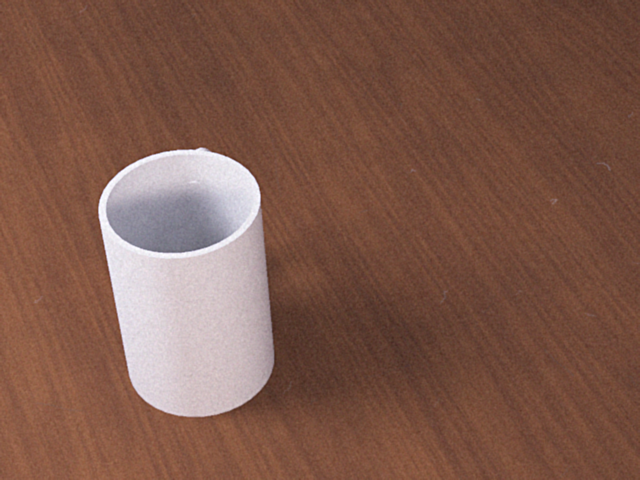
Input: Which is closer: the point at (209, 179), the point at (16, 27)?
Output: Pretty sure it's the point at (209, 179).
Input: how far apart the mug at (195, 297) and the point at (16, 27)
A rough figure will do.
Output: Roughly 381 mm.
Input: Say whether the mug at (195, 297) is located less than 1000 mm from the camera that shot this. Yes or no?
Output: Yes.
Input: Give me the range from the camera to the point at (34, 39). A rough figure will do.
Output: Somewhere near 990 mm.
